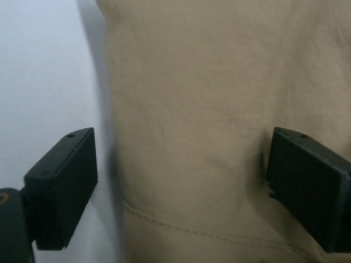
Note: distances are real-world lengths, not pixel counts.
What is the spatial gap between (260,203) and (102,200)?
59 mm

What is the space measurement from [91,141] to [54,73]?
5.5 cm

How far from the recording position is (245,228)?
0.303 ft

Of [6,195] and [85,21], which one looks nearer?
[6,195]

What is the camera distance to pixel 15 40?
0.402ft

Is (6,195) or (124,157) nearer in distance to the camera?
(6,195)

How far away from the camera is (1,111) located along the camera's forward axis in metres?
0.110

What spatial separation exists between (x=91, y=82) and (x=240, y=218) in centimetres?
9.1

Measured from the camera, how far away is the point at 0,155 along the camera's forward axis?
0.104m

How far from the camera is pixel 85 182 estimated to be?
8.0 cm

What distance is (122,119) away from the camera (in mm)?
92

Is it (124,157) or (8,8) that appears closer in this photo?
(124,157)

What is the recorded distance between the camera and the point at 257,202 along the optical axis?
97 millimetres

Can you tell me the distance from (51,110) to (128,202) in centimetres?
6.1

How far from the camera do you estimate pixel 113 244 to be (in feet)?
0.310

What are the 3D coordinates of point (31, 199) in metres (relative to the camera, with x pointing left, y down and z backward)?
(0.037, 0.018, -0.062)

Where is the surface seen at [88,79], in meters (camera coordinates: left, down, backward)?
(0.044, -0.026, -0.122)

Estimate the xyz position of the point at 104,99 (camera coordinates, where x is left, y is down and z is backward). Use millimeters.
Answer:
(35, -15, -120)

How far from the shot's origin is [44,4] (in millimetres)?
132

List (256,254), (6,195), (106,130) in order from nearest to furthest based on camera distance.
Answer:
(6,195), (256,254), (106,130)

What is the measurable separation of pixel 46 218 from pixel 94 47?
94 mm

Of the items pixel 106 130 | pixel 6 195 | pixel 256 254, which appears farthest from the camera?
pixel 106 130

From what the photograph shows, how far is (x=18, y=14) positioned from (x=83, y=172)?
0.347 feet
